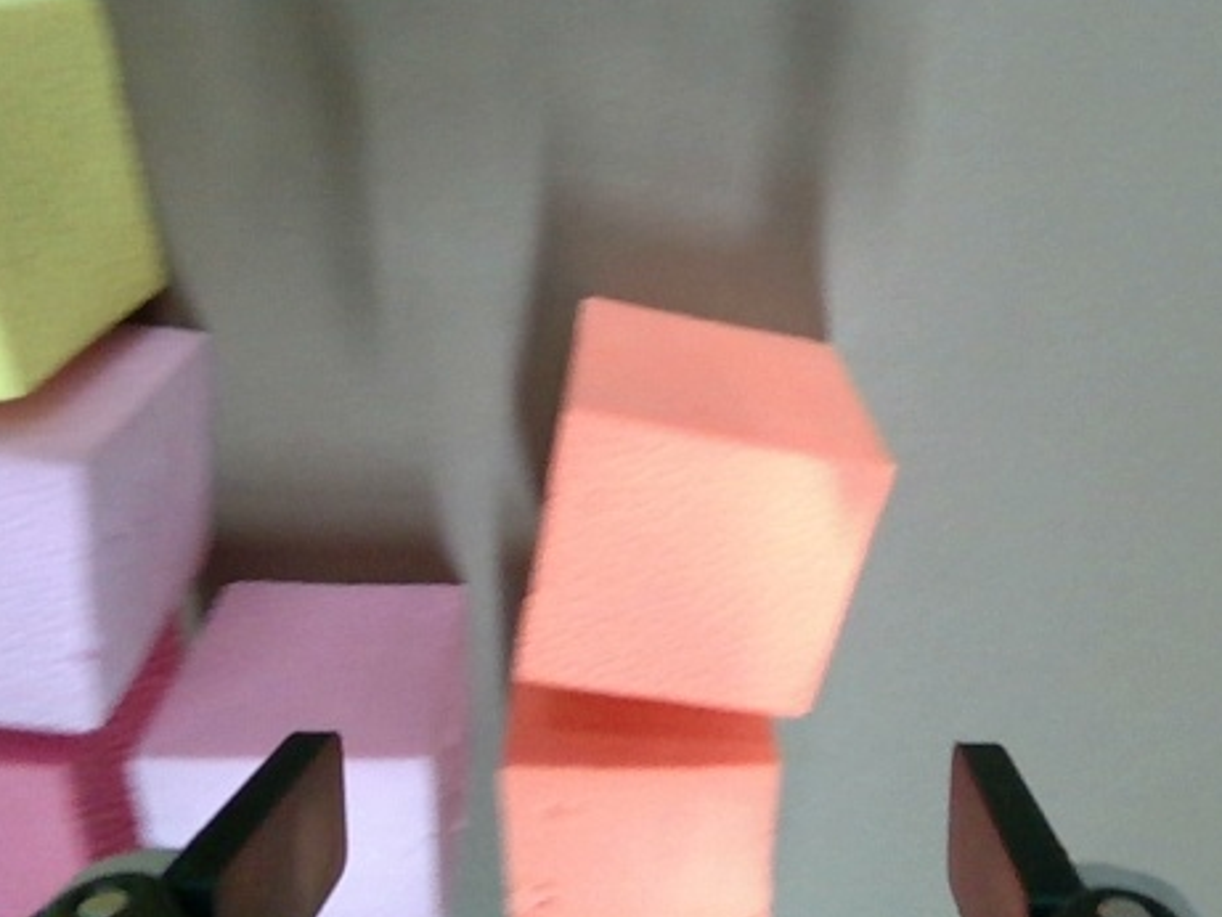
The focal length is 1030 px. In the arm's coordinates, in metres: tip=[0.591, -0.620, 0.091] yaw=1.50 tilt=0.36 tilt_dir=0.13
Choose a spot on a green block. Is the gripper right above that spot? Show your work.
Green block: pixel (6, 237)
Going straight down, the gripper lands at: (644, 656)
Offset right in the picture ≈ -0.100 m
Offset up in the picture ≈ 0.082 m
Picture right, in the arm's axes = (cos(yaw), sin(yaw)) = (cos(1.50), sin(1.50)) = (0.071, 0.997)
Picture up, in the arm's axes = (-sin(yaw), cos(yaw)) = (-0.997, 0.071)
Move = offset right × picture right + offset up × picture up = -0.100 × (0.071, 0.997) + 0.082 × (-0.997, 0.071) = (-0.089, -0.094) m
New position = tip + move = (0.591, -0.620) + (-0.089, -0.094) = (0.502, -0.714) m
Length of the move = √((-0.089)² + (-0.094)²) = 0.129 m
Lined up (within 0.02 m)? 0.129 ≥ 0.02, so no
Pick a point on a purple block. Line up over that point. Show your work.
Purple block: pixel (30, 528)
Going straight down, the gripper lands at: (644, 656)
Offset right in the picture ≈ -0.104 m
Offset up in the picture ≈ 0.035 m
Picture right, in the arm's axes = (cos(yaw), sin(yaw)) = (cos(1.50), sin(1.50)) = (0.071, 0.997)
Picture up, in the arm's axes = (-sin(yaw), cos(yaw)) = (-0.997, 0.071)
Move = offset right × picture right + offset up × picture up = -0.104 × (0.071, 0.997) + 0.035 × (-0.997, 0.071) = (-0.042, -0.101) m
New position = tip + move = (0.591, -0.620) + (-0.042, -0.101) = (0.549, -0.721) m
Length of the move = √((-0.042)² + (-0.101)²) = 0.109 m
Lined up before the move (within 0.02 m)? 0.109 ≥ 0.02, so no
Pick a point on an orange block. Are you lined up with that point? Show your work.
Orange block: pixel (719, 475)
Going straight down, the gripper lands at: (644, 656)
Offset right in the picture ≈ 0.015 m
Offset up in the picture ≈ 0.039 m
Picture right, in the arm's axes = (cos(yaw), sin(yaw)) = (cos(1.50), sin(1.50)) = (0.071, 0.997)
Picture up, in the arm's axes = (-sin(yaw), cos(yaw)) = (-0.997, 0.071)
Move = offset right × picture right + offset up × picture up = 0.015 × (0.071, 0.997) + 0.039 × (-0.997, 0.071) = (-0.038, 0.018) m
New position = tip + move = (0.591, -0.620) + (-0.038, 0.018) = (0.553, -0.602) m
Length of the move = √((-0.038)² + 0.018²) = 0.042 m
Lined up (within 0.02 m)? 0.042 ≥ 0.02, so no
